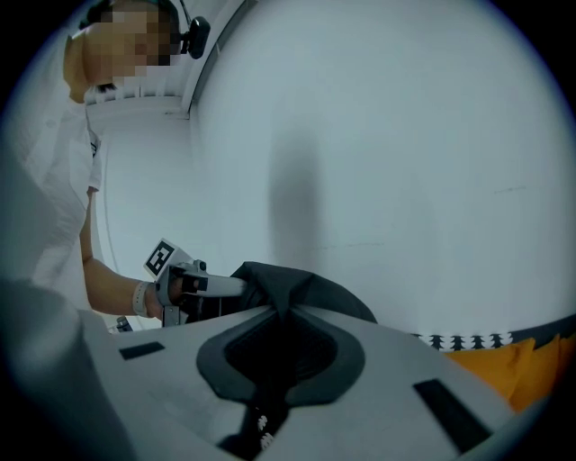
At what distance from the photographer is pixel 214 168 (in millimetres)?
835

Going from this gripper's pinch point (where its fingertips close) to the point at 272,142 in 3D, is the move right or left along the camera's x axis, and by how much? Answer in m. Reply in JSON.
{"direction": "left", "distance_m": 0.057}

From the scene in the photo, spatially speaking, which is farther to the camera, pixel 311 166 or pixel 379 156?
pixel 311 166

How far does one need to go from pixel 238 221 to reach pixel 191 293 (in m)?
0.588

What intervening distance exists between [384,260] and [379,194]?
167 millimetres

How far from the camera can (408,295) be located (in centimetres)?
26.6

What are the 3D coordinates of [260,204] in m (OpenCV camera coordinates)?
(-0.124, -0.112, 0.587)

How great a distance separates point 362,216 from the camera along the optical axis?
0.327 meters

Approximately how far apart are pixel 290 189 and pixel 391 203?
31.9 cm

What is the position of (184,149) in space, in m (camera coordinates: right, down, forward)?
(-1.034, -0.795, 1.030)

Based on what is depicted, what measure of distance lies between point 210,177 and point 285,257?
84.8 centimetres

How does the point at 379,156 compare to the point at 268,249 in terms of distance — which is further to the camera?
the point at 268,249

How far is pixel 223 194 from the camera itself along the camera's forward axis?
0.800 m

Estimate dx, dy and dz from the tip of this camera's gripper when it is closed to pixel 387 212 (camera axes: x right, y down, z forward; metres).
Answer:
(0.241, -0.096, 0.173)

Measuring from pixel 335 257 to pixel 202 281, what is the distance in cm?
35.9

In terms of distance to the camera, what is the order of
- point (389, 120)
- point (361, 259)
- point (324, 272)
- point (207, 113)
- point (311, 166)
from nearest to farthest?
point (389, 120), point (361, 259), point (311, 166), point (324, 272), point (207, 113)

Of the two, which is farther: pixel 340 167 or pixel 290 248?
pixel 290 248

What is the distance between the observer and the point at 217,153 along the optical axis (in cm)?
78.4

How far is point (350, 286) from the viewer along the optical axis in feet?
1.268

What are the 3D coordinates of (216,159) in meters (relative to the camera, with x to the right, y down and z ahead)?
(-0.492, -0.480, 0.803)

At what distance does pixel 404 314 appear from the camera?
273 mm

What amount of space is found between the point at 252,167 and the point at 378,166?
50.6 centimetres

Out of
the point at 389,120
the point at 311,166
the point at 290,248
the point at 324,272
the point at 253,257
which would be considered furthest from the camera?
the point at 253,257

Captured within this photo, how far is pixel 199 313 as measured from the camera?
18.8 cm

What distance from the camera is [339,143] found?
12.56 inches

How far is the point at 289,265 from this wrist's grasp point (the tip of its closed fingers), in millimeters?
449

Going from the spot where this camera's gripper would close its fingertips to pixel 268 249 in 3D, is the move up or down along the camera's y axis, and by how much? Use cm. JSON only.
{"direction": "down", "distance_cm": 3.7}
